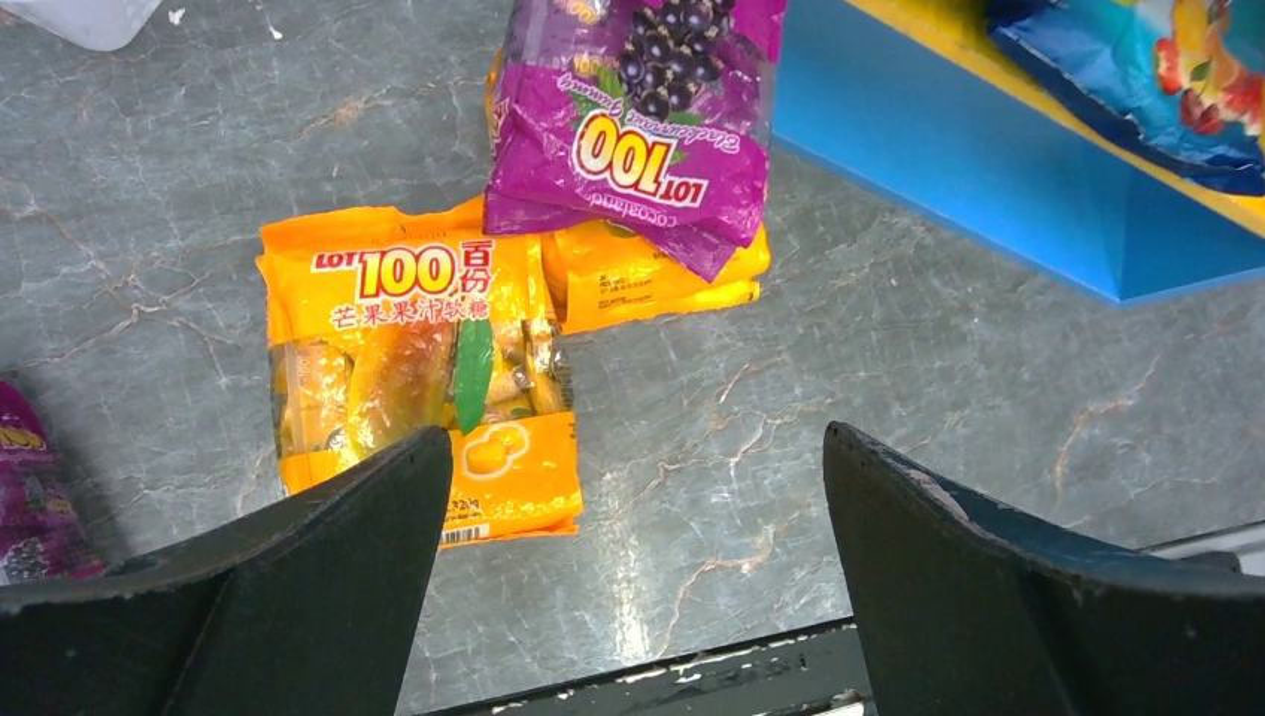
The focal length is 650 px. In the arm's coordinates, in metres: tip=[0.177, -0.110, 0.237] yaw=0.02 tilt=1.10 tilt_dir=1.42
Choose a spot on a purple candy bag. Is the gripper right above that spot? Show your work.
Purple candy bag: pixel (634, 78)
Where the gripper would land: (524, 465)
Offset right in the picture ≈ 0.036 m
Offset up in the picture ≈ 0.173 m
Picture right, in the arm's axes = (cos(yaw), sin(yaw)) = (cos(0.02), sin(0.02)) = (1.000, 0.020)
Picture up, in the arm's axes = (-sin(yaw), cos(yaw)) = (-0.020, 1.000)
Move = offset right × picture right + offset up × picture up = 0.036 × (1.000, 0.020) + 0.173 × (-0.020, 1.000) = (0.033, 0.174) m
Goal = tip + move = (0.177, -0.110) + (0.033, 0.174) = (0.210, 0.064) m
Distance to move = √(0.033² + 0.174²) = 0.177 m
Lined up (within 0.02 m)? 0.177 ≥ 0.02, so no
